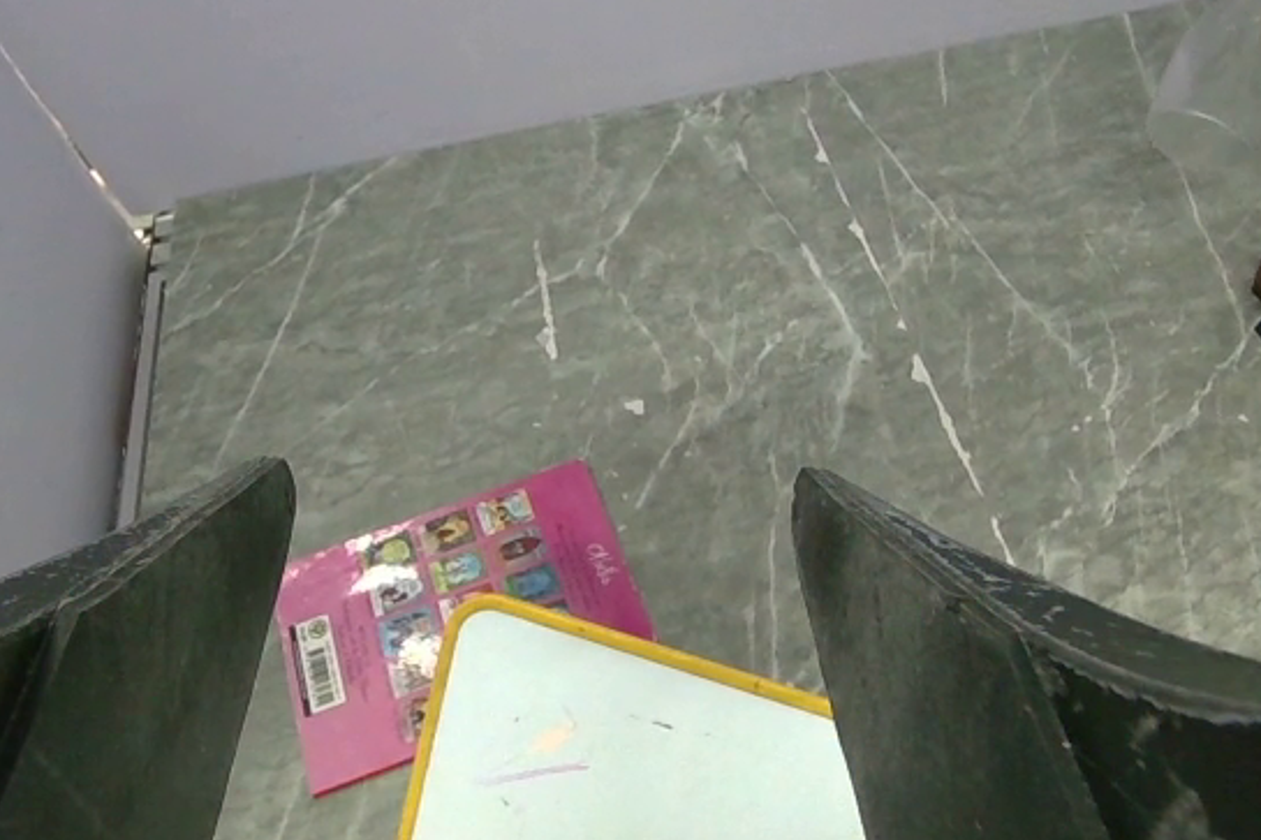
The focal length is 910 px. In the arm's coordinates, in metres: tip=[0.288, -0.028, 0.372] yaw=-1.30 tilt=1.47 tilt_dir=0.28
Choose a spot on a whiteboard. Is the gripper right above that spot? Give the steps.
Whiteboard: at (593, 778)
Going straight down, the gripper lands at: (625, 773)
Gap right in the image ≈ -0.014 m
Gap up in the image ≈ -0.001 m
Image right, in the arm's axes = (cos(yaw), sin(yaw)) = (cos(-1.30), sin(-1.30)) = (0.267, -0.964)
Image up, in the arm's axes = (-sin(yaw), cos(yaw)) = (0.964, 0.267)
Move = gap right × image right + gap up × image up = -0.014 × (0.267, -0.964) + (-0.001) × (0.964, 0.267) = (-0.005, 0.013) m
Target = tip + move = (0.288, -0.028) + (-0.005, 0.013) = (0.283, -0.015) m
Length of the move = √((-0.005)² + 0.013²) = 0.014 m
Lined up (within 0.02 m)? 0.014 < 0.02, so yes
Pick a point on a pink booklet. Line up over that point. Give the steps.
Pink booklet: at (369, 605)
Going straight down, the gripper lands at: (625, 773)
Gap right in the image ≈ -0.148 m
Gap up in the image ≈ 0.111 m
Image right, in the arm's axes = (cos(yaw), sin(yaw)) = (cos(-1.30), sin(-1.30)) = (0.267, -0.964)
Image up, in the arm's axes = (-sin(yaw), cos(yaw)) = (0.964, 0.267)
Move = gap right × image right + gap up × image up = -0.148 × (0.267, -0.964) + 0.111 × (0.964, 0.267) = (0.067, 0.172) m
Target = tip + move = (0.288, -0.028) + (0.067, 0.172) = (0.355, 0.144) m
Length of the move = √(0.067² + 0.172²) = 0.185 m
Lined up before the move (within 0.02 m)? 0.185 ≥ 0.02, so no
